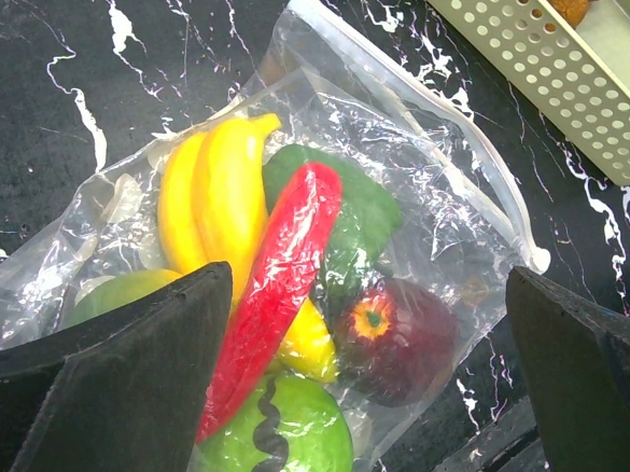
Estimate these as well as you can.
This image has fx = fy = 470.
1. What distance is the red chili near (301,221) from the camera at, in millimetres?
Around 222mm.
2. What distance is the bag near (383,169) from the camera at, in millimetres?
Around 258mm.
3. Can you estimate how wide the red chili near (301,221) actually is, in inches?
I'd say 1.0in.
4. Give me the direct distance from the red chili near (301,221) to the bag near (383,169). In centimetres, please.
Best guess: 6.1cm.
